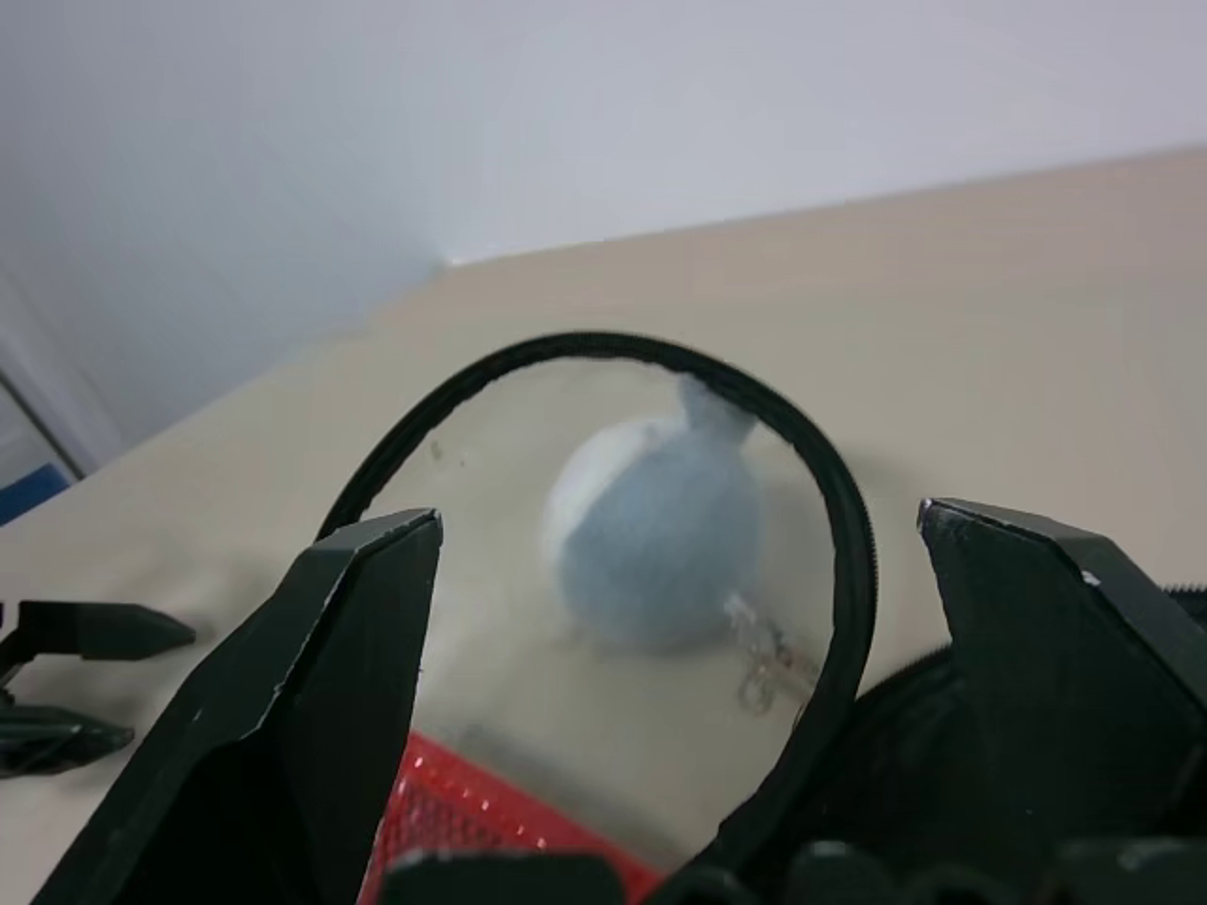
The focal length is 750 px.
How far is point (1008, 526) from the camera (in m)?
0.082
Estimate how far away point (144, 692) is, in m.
0.342
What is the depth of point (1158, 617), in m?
0.065
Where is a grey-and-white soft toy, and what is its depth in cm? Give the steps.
Location: (651, 510)
Edge pixels: (651, 419), (651, 651)
Size in pixels = 651 - 419 = 232 px
Real size ≈ 7.6 cm
Distance from the camera = focal length * real size / size in pixels = 750 * 7.6 / 232 = 24.6 cm
